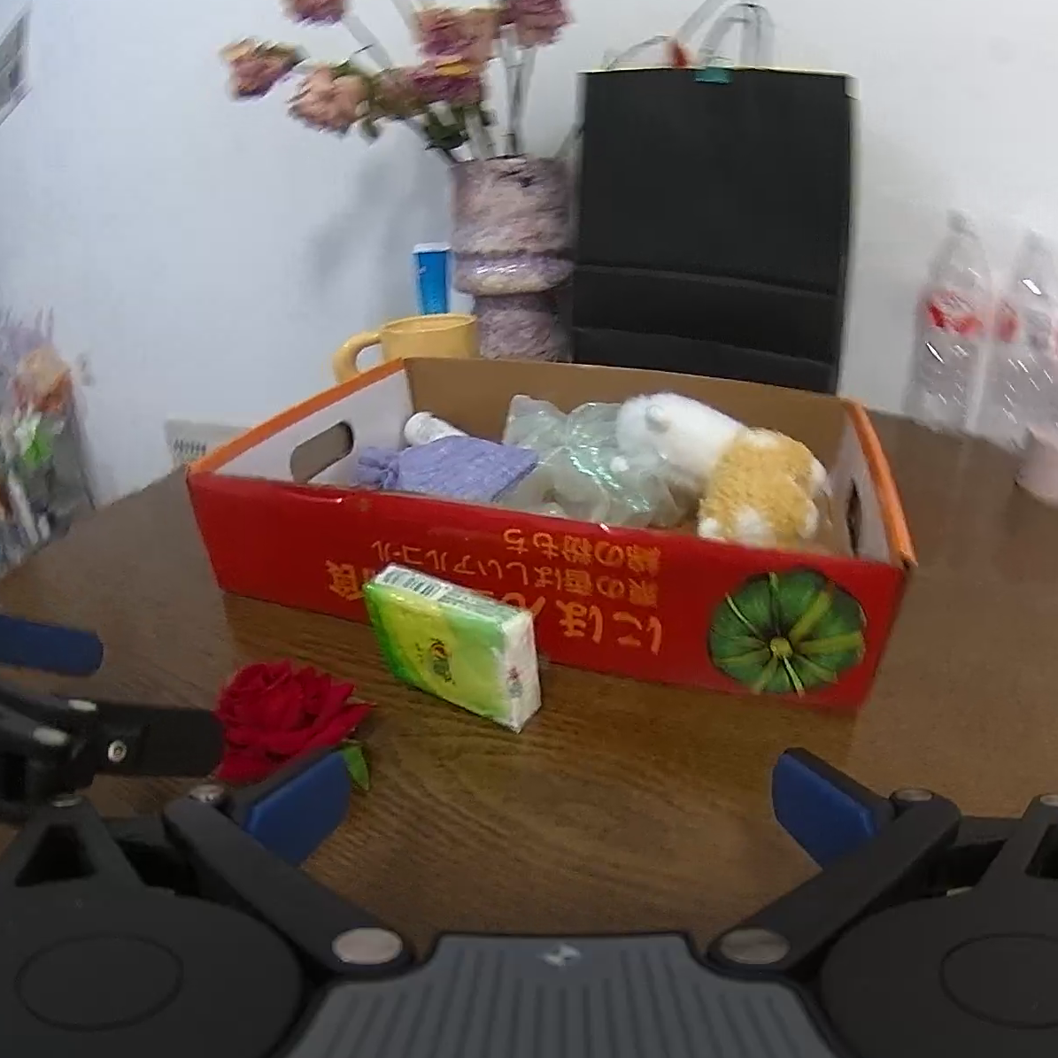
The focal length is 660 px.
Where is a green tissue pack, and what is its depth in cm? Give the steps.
Pixel: (448, 639)
Edge pixels: (365, 601), (537, 678)
Apparent size = sqrt((537 - 365)^2 + (678 - 601)^2) = 188 px
Physical size ≈ 7.2 cm
Distance = focal length * physical size / apparent size = 660 * 7.2 / 188 = 25.3 cm
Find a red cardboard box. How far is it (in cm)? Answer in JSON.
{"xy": [679, 607], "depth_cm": 24.2}
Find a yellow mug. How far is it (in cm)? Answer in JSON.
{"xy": [423, 335], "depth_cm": 55.4}
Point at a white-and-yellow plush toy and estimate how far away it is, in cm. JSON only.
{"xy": [752, 483], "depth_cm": 30.5}
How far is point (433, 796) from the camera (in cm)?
22.1
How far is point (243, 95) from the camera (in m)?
0.491
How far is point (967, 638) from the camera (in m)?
0.291
